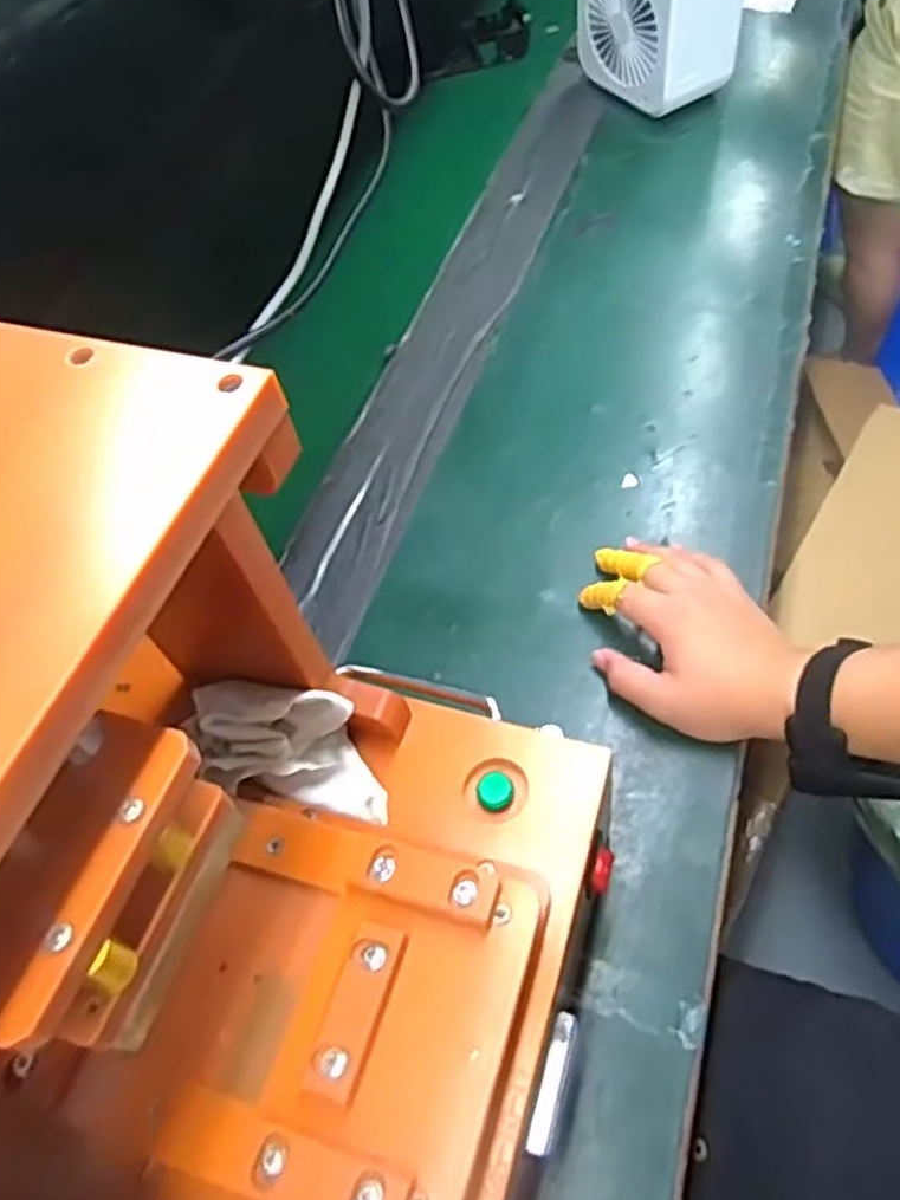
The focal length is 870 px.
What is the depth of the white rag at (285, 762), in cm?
40.0
